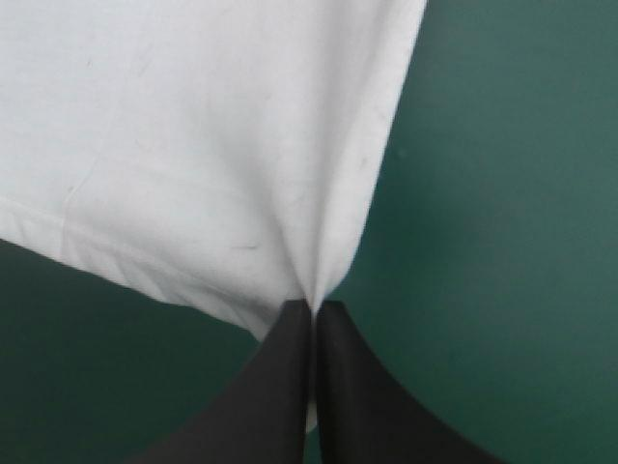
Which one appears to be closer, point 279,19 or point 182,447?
point 182,447

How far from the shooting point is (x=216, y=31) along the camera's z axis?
228 millimetres

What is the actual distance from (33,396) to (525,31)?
0.32m

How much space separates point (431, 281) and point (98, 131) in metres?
0.18

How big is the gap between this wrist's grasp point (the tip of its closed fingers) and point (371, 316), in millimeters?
120

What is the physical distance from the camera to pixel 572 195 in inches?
8.34

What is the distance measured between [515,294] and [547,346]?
1.13 inches

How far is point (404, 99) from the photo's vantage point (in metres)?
0.22

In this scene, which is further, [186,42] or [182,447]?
[186,42]

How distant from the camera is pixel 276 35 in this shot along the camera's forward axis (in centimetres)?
21.8

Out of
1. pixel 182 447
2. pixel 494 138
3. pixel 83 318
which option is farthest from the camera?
pixel 83 318

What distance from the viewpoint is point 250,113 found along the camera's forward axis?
0.721ft

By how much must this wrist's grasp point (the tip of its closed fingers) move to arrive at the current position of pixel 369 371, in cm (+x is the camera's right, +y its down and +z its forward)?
(0.9, -0.3, -3.7)

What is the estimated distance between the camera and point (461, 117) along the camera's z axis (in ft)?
0.71

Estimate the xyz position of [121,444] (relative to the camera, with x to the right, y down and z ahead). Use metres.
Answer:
(-0.106, 0.132, 0.272)

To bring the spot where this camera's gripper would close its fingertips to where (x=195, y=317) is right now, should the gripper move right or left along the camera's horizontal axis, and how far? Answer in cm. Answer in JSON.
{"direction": "left", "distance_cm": 6.1}

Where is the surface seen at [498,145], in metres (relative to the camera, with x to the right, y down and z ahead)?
(0.085, -0.029, 0.214)

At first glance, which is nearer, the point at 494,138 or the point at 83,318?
the point at 494,138

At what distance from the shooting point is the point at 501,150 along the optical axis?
21.4cm

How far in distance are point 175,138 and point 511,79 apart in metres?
0.16

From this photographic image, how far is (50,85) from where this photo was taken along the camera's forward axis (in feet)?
0.78

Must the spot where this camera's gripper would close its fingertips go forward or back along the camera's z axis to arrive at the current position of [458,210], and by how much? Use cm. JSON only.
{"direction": "forward", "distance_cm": 9.9}

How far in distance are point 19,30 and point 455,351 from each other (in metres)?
0.26

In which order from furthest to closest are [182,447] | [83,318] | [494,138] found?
1. [83,318]
2. [494,138]
3. [182,447]

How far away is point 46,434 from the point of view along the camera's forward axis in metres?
0.28

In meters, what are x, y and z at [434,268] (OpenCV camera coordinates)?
(0.060, 0.028, 0.228)

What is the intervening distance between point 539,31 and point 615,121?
5.0 cm
